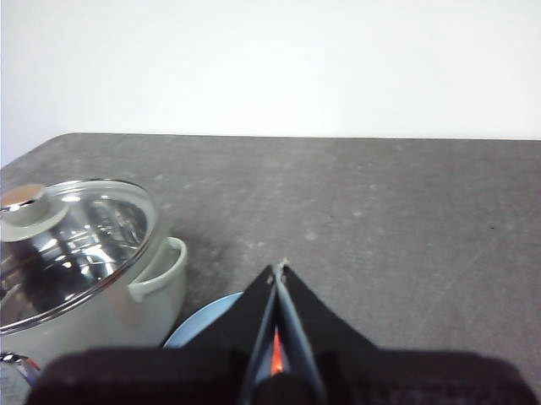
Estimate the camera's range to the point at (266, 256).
53.6 centimeters
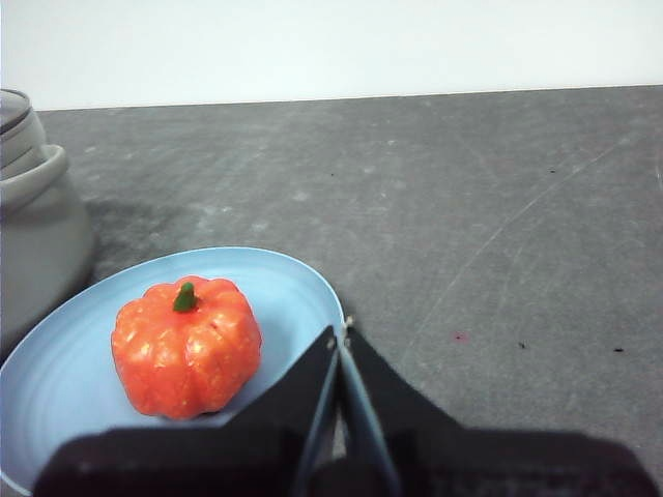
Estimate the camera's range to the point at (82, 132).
72.2 centimeters
